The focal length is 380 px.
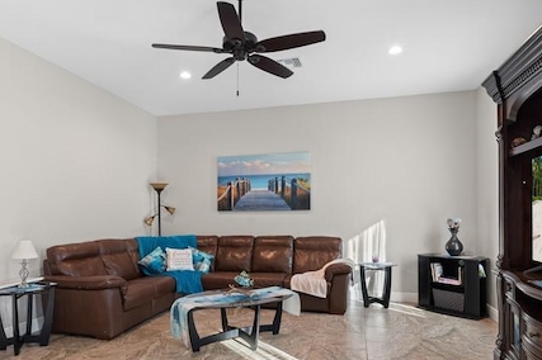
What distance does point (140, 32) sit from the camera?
359cm

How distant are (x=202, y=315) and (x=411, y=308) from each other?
8.94 feet

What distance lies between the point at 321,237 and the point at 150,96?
323 centimetres

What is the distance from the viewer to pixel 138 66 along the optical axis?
4.41 meters

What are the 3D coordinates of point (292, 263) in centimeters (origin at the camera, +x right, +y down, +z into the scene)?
(30, 121, 546)

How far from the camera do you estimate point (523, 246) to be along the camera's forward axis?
10.3 feet

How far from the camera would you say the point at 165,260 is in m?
5.20

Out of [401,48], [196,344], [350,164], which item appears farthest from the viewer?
[350,164]

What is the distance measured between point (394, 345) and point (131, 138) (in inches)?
181

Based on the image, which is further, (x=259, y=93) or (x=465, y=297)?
(x=259, y=93)

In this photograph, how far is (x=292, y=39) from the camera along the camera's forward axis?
297cm

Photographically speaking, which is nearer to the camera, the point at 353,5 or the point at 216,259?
the point at 353,5

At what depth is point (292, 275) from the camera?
507 cm

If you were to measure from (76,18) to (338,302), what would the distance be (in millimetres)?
4040

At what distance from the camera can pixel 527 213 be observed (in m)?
3.15

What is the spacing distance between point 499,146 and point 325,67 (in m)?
2.07

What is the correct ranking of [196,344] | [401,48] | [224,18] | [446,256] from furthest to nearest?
[446,256] → [401,48] → [196,344] → [224,18]

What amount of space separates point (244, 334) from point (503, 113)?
9.43 ft

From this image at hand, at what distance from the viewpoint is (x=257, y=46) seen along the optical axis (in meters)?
3.05

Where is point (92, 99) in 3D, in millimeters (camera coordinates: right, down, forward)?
(-2351, -1044, 4959)

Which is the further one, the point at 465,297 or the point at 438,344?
the point at 465,297

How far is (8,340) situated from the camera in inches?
127

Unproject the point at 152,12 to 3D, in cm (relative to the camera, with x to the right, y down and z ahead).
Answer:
(-99, -139, 325)
